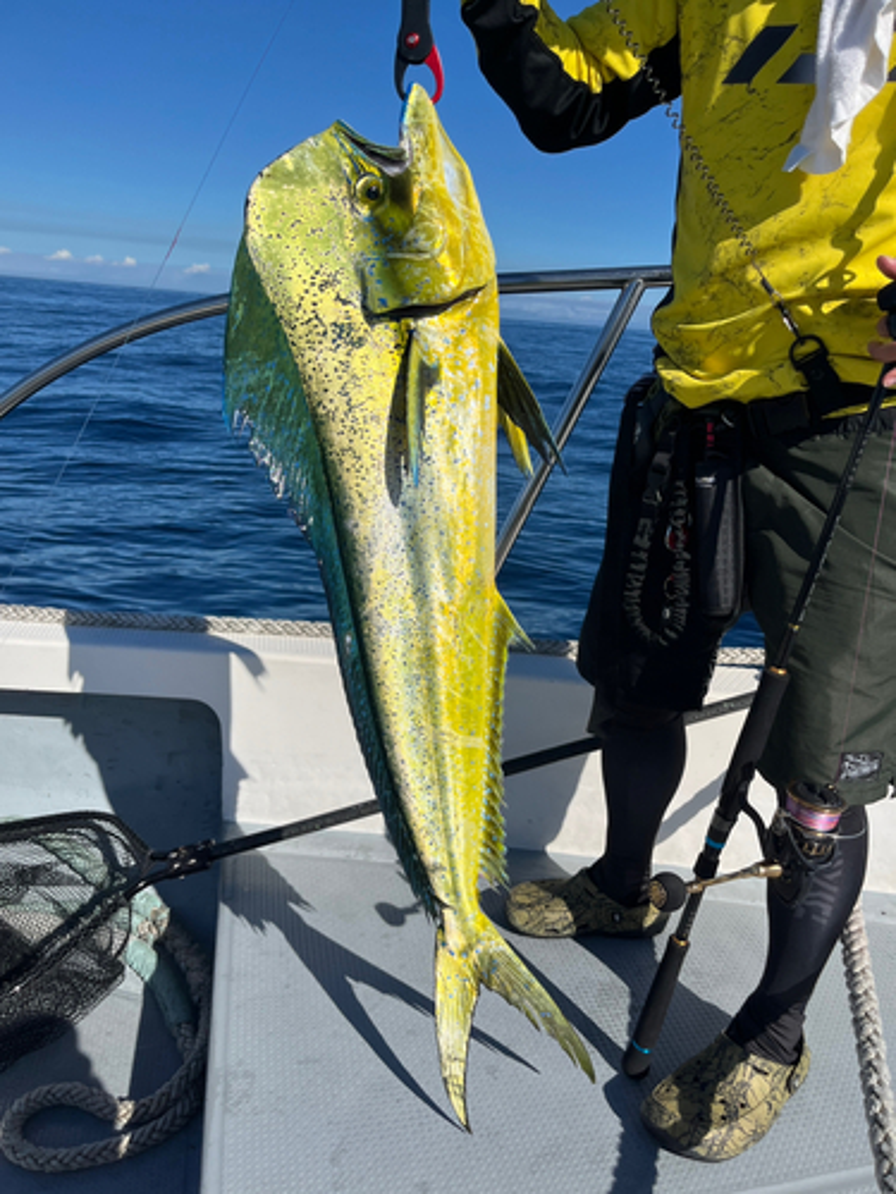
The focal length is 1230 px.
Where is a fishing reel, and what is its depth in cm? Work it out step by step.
Position in the image: (784, 848)
Endpoints: (660, 908), (844, 810)
Size in pixels = sqrt((844 - 660)**2 + (908 - 810)**2) = 208 px
Physical size ~ 23.0 cm
Depth = focal length * physical size / size in pixels = 1230 * 23.0 / 208 = 136.0 cm
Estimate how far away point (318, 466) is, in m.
1.19
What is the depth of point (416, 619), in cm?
118.0
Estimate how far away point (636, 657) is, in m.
1.51
